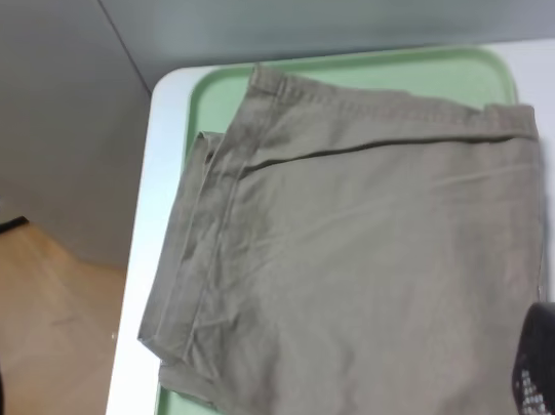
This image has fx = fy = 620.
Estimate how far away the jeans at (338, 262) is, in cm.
39.3
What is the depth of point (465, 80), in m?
0.50
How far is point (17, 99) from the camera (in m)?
0.66
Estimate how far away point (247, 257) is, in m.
0.42
